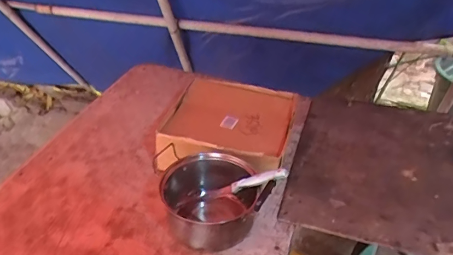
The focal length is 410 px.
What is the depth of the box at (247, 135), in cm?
95.1
